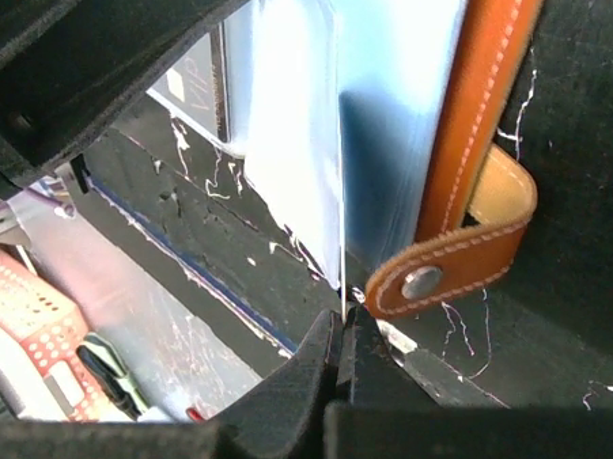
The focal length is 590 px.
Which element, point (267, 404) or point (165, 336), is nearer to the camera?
point (267, 404)

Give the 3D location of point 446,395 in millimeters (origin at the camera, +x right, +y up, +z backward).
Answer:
(51, -61, -209)

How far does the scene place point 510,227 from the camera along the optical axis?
0.13 metres

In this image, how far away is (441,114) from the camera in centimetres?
13.4

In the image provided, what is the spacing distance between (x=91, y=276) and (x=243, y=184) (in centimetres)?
40.5

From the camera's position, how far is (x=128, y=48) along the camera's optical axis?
137 mm

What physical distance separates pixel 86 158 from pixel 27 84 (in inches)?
11.29

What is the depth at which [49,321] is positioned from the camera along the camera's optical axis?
0.75m

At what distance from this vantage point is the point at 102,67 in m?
0.14

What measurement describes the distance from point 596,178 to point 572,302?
0.04 m

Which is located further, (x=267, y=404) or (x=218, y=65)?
(x=218, y=65)

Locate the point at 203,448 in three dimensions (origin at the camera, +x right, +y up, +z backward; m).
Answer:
(-0.006, -0.013, -0.037)

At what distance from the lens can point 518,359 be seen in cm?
16.0

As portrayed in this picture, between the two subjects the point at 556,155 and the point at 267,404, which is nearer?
the point at 267,404

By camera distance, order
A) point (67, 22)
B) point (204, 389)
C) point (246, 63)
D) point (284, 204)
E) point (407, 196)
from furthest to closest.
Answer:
1. point (204, 389)
2. point (284, 204)
3. point (246, 63)
4. point (407, 196)
5. point (67, 22)

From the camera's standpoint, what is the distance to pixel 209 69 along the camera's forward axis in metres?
0.20

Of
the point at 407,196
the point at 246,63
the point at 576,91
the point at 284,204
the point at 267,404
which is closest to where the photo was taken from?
the point at 267,404

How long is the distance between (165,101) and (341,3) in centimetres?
11.5

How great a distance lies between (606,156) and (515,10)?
0.03 m

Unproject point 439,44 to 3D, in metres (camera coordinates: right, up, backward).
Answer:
(0.028, 0.039, -0.122)

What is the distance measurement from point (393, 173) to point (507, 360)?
0.07 meters

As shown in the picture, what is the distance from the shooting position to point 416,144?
5.49 inches

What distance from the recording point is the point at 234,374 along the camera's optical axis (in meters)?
0.39
